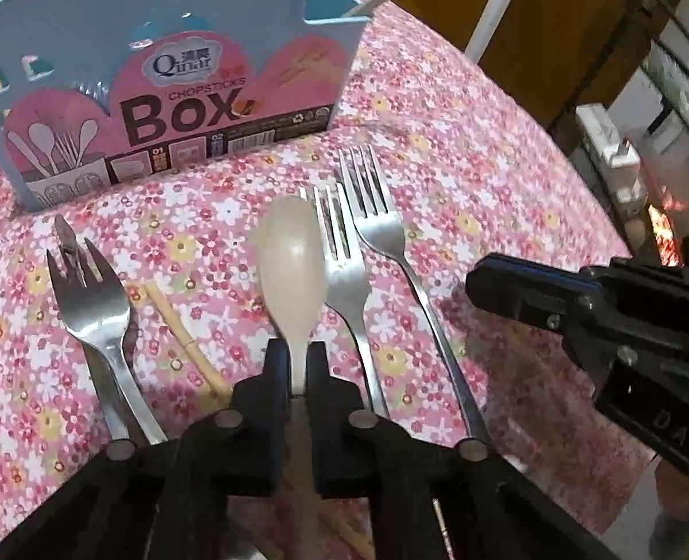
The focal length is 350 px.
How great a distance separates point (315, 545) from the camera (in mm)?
99

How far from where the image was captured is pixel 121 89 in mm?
99

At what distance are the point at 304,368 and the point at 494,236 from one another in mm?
126

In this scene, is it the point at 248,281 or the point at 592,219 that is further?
the point at 592,219

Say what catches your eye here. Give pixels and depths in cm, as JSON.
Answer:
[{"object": "beige spoon", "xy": [290, 252], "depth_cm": 12.9}, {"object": "light-blue utensil box", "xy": [141, 69], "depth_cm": 9.6}, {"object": "loose chopstick", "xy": [183, 334], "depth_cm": 11.9}]

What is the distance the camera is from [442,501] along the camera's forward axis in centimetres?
6.9

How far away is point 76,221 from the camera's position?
12.5 cm

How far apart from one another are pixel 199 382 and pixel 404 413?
0.254 feet

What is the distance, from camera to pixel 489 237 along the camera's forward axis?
0.589 ft

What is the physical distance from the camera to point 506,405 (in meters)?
0.14

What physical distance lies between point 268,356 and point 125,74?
0.11m

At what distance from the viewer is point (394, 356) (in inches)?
5.43

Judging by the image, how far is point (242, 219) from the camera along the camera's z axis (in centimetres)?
14.6

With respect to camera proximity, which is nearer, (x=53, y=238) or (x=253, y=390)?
(x=253, y=390)

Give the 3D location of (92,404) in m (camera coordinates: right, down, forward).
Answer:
(-0.090, 0.047, 0.098)

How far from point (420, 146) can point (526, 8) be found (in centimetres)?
126.1

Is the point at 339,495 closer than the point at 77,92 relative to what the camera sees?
Yes

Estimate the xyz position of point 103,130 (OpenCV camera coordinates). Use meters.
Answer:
(-0.097, -0.061, 0.110)
